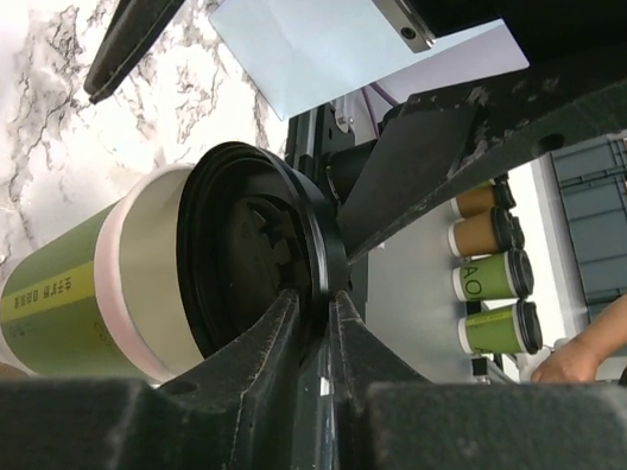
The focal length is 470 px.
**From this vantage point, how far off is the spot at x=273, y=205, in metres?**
Maybe 0.159 metres.

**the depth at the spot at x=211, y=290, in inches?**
6.9 inches.

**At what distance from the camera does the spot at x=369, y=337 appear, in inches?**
Estimated at 4.0 inches.

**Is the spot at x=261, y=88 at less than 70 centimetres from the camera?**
Yep

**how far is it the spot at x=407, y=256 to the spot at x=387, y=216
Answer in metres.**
It comes to 0.512 metres.

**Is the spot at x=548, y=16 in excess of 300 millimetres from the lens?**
Nope

